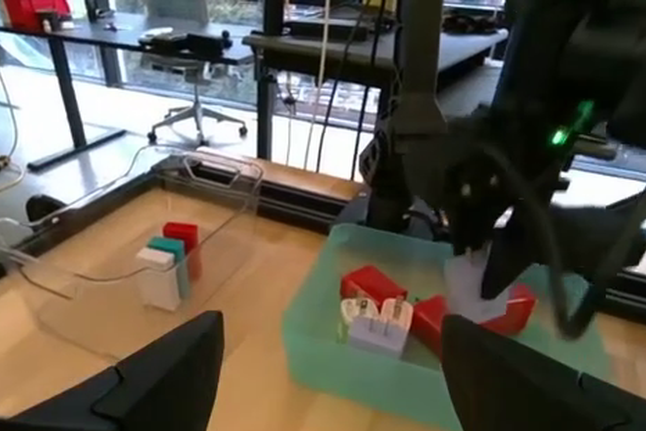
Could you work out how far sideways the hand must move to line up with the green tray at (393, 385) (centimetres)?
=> Right 7.2 centimeters
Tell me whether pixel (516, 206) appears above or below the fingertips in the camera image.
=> Above
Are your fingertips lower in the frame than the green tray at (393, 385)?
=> No
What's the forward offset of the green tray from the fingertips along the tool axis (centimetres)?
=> 20.4 centimeters
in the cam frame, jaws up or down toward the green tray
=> Down
